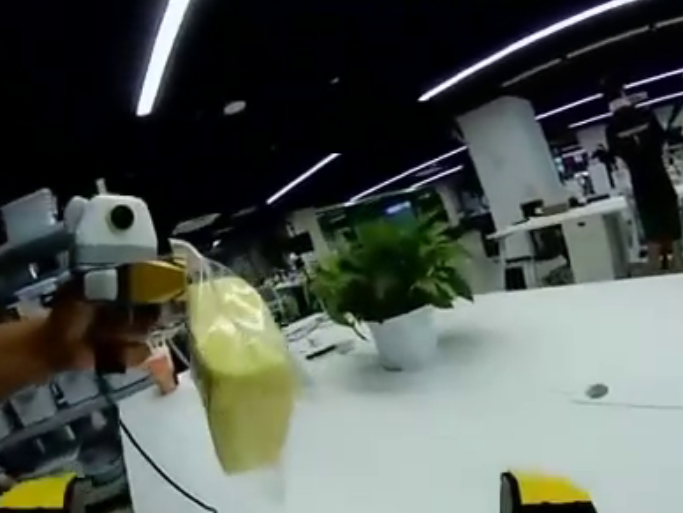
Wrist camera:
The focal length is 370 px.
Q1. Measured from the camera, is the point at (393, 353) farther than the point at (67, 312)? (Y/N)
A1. Y

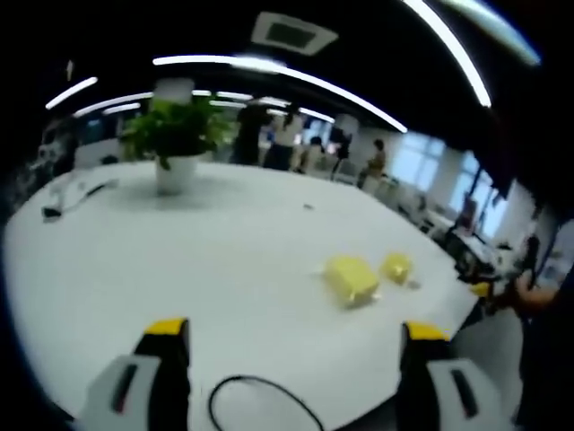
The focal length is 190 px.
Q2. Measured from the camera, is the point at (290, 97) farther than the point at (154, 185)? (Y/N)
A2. Y

